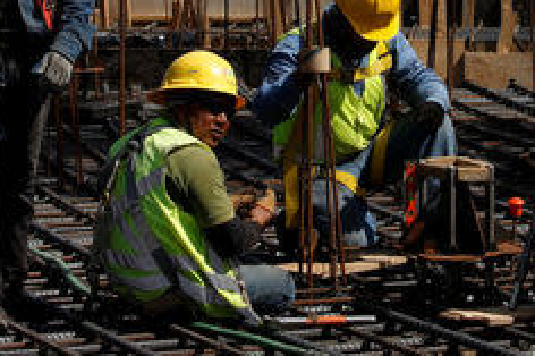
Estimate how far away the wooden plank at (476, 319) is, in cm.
663.1
